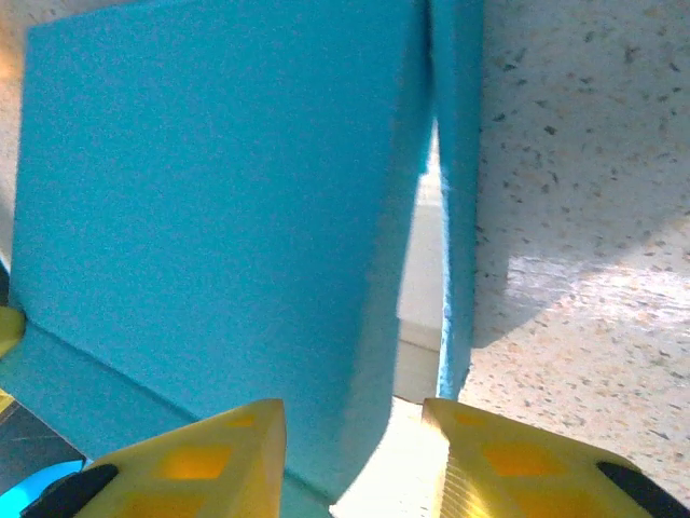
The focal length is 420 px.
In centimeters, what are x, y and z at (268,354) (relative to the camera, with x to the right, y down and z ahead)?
(-2.4, 2.8, 13.0)

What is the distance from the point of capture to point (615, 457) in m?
0.066

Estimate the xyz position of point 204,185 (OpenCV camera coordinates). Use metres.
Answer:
(-0.047, -0.026, 0.140)

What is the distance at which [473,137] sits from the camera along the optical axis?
0.394 feet

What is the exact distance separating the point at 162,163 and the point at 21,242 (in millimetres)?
109

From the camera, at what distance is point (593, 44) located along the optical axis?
99 mm

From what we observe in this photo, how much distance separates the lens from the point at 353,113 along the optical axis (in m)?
0.112

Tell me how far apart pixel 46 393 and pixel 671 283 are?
0.227 metres

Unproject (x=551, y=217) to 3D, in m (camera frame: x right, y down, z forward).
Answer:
(0.061, -0.014, 0.124)

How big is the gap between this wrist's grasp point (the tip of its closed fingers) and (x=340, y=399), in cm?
2.6

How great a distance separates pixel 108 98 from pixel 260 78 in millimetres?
77

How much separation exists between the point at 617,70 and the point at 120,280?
0.570 feet

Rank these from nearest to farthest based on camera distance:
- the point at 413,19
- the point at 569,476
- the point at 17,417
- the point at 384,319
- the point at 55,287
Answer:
the point at 569,476, the point at 413,19, the point at 384,319, the point at 55,287, the point at 17,417

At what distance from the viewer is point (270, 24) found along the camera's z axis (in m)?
0.123

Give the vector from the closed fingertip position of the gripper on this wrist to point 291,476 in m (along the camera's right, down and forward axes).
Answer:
(-0.018, 0.030, 0.034)

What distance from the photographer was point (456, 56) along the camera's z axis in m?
0.102

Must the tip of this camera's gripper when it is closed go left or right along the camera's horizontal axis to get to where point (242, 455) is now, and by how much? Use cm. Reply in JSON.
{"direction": "left", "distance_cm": 1.8}

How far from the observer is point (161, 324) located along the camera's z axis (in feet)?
0.502

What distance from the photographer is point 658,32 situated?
0.300ft

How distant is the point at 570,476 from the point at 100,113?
19.0 centimetres

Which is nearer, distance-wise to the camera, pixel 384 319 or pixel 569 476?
pixel 569 476

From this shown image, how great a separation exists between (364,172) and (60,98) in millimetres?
153

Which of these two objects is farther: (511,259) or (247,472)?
(511,259)

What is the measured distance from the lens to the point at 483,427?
0.246ft

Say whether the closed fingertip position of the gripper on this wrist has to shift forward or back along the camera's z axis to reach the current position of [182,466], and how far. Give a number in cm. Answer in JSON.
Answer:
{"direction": "back", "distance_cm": 2.0}

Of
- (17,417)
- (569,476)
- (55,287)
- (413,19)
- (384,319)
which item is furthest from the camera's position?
(17,417)

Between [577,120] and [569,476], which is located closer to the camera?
[569,476]
